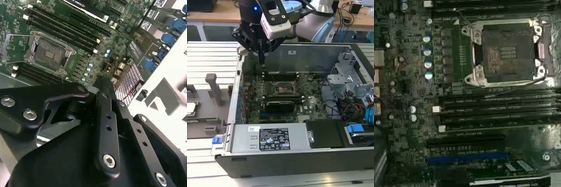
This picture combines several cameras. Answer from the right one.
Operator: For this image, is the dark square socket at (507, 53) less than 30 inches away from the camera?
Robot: Yep
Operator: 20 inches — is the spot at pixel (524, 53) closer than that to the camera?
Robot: Yep
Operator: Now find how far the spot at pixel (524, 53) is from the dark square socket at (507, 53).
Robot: 0.7 inches
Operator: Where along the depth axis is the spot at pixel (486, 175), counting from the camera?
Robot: 12.1 inches
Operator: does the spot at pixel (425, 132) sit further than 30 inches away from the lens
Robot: Nope
